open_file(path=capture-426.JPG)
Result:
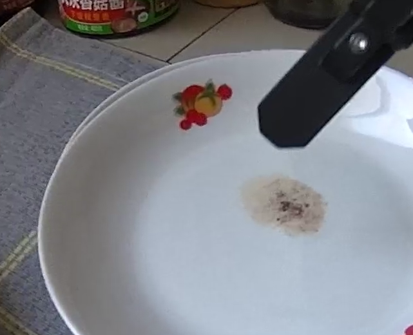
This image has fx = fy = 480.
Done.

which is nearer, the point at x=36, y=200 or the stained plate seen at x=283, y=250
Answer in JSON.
{"estimate": "stained plate seen at x=283, y=250"}

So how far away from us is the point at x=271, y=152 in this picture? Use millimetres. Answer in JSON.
{"estimate_mm": 217}

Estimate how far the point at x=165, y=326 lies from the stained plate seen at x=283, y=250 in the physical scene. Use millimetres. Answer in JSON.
{"estimate_mm": 57}

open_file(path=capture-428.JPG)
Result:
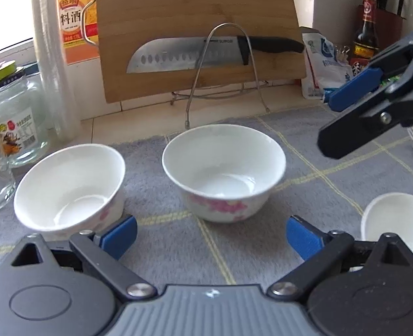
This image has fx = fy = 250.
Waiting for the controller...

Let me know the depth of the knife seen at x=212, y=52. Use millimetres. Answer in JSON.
{"estimate_mm": 338}

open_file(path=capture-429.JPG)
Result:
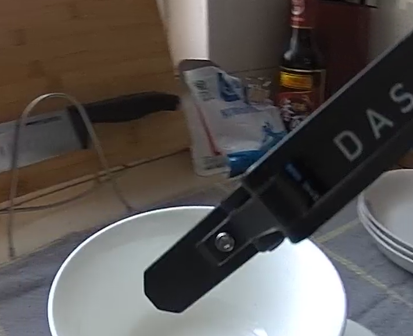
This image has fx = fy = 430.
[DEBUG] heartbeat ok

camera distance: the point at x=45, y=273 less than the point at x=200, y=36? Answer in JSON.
{"estimate": true}

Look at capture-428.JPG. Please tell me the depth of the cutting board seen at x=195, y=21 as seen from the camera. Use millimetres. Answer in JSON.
{"estimate_mm": 325}

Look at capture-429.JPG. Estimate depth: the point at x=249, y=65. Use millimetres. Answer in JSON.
{"estimate_mm": 670}

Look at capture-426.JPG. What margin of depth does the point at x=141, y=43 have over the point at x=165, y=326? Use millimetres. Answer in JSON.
{"estimate_mm": 186}

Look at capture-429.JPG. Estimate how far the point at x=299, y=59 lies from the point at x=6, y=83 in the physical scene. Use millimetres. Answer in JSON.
{"estimate_mm": 384}

